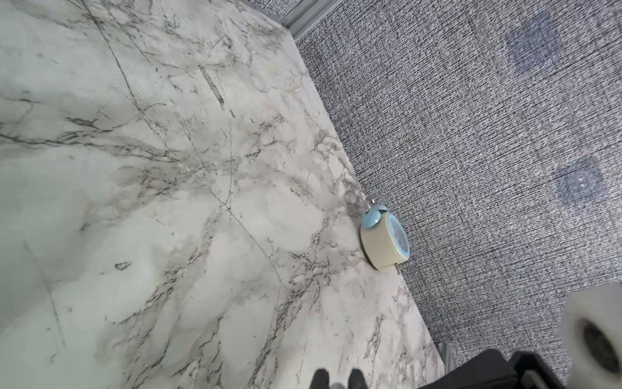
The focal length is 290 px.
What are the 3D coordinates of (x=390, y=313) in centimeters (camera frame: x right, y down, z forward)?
(13.0, 18.0, 45.4)

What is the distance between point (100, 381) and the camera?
154 millimetres

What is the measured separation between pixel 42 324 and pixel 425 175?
1.890 feet

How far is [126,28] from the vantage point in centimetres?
27.2

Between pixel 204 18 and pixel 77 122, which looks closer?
pixel 77 122

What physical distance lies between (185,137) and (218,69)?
0.386 ft

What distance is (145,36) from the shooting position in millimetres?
285

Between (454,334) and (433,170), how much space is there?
34.6 centimetres

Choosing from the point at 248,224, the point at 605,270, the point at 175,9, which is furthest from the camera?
the point at 605,270

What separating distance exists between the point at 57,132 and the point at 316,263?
0.248 meters

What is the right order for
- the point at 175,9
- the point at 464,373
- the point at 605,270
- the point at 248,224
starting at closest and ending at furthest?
1. the point at 464,373
2. the point at 248,224
3. the point at 175,9
4. the point at 605,270

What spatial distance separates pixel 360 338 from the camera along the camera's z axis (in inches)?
14.03

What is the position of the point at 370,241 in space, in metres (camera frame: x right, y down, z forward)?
(0.097, 0.070, 0.455)

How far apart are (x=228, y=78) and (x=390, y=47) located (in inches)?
14.05

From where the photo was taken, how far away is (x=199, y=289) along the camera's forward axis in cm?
21.8

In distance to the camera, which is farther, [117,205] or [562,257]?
[562,257]

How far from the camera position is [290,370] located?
0.820 ft

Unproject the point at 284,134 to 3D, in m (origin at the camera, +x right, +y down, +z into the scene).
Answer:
(-0.034, -0.075, 0.413)

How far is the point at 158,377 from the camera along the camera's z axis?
174 mm

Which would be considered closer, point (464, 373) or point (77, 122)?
point (464, 373)

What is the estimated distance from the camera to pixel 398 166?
60.6cm

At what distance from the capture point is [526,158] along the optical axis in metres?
0.503

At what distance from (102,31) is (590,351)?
0.353m
